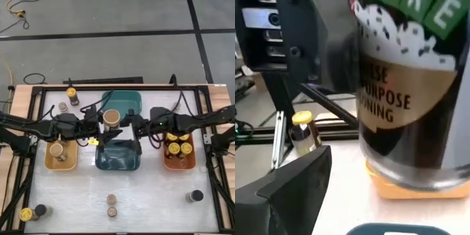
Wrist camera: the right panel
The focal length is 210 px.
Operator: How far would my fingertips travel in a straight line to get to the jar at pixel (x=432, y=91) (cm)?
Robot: approx 5.8 cm
